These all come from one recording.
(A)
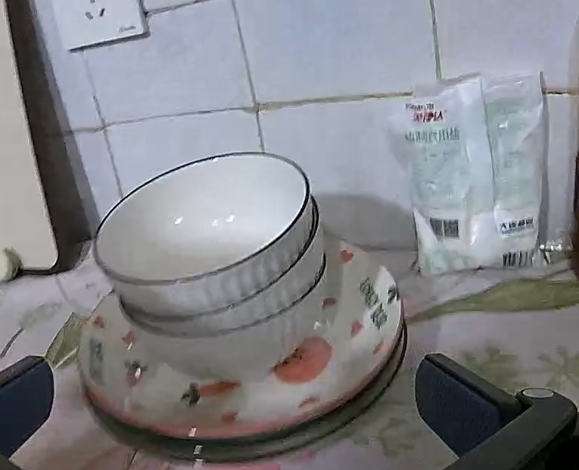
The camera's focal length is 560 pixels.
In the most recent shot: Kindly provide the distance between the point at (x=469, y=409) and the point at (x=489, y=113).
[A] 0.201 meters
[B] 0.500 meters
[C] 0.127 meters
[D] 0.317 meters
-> D
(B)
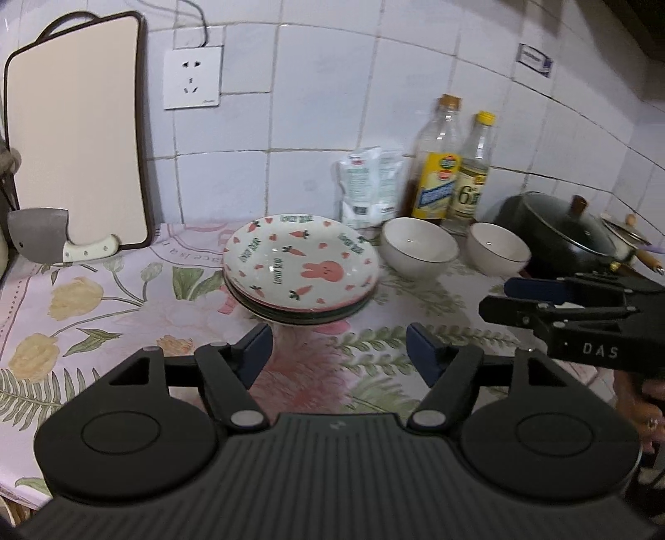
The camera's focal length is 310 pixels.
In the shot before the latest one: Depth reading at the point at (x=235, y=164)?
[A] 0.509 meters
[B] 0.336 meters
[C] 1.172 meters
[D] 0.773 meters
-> B
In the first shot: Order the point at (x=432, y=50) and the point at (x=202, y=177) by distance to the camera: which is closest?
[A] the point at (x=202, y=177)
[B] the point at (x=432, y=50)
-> A
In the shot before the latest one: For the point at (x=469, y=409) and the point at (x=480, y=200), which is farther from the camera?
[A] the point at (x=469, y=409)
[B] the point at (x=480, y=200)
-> B
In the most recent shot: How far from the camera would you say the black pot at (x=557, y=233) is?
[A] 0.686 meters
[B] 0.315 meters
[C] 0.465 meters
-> C
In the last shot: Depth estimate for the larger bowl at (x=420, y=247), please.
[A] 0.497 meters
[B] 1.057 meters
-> A
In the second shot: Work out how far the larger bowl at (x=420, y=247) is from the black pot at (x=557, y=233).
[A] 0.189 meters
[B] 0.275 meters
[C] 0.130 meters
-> B
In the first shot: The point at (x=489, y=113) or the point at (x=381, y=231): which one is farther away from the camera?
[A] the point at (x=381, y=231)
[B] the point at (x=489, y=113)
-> A
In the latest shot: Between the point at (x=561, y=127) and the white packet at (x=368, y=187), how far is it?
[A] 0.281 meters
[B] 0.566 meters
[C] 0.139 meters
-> B
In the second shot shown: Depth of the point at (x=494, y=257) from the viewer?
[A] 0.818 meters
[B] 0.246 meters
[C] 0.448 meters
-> C
